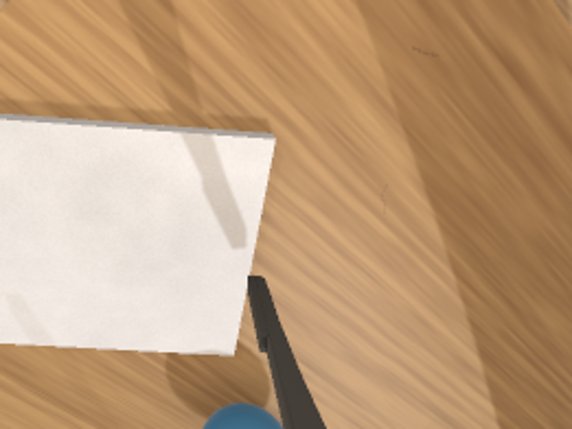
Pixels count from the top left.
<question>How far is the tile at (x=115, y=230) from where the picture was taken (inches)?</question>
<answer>approx. 5 in</answer>
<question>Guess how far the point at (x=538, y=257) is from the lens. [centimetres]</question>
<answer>approx. 18 cm</answer>
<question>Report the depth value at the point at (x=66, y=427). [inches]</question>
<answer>approx. 7 in</answer>
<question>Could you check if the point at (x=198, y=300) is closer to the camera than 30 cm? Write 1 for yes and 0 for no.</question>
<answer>1</answer>
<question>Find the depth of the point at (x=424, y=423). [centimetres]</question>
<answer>approx. 23 cm</answer>
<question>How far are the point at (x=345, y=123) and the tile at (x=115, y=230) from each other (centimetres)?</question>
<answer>approx. 8 cm</answer>
